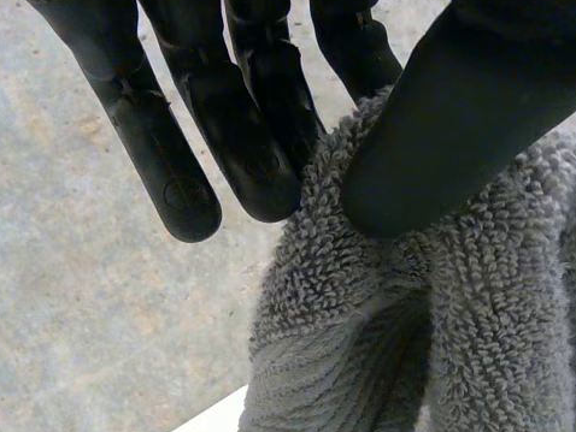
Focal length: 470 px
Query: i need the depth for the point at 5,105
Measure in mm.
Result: ~620 mm
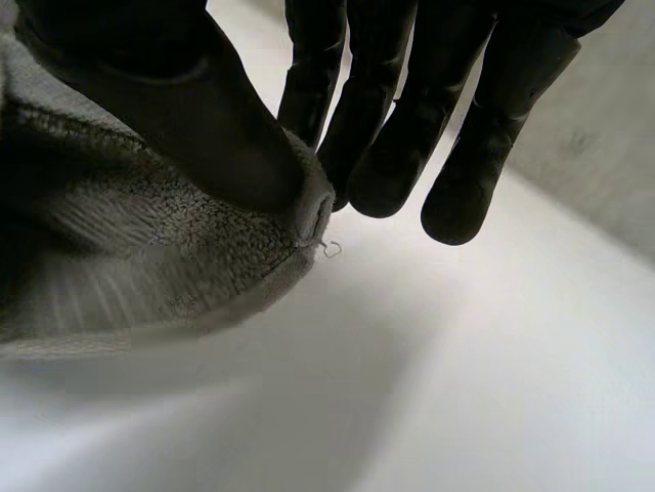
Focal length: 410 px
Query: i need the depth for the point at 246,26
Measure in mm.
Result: ~665 mm
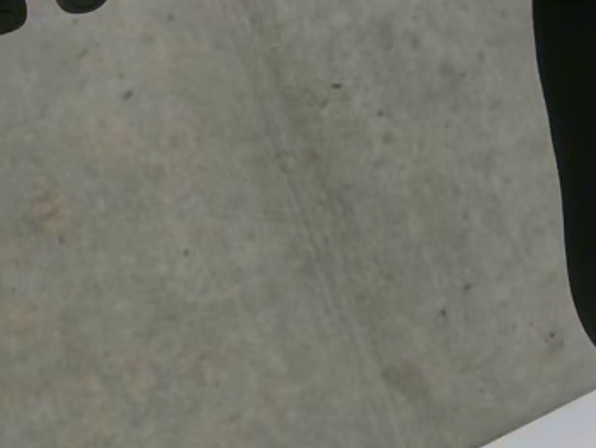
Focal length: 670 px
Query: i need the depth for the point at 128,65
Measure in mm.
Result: ~672 mm
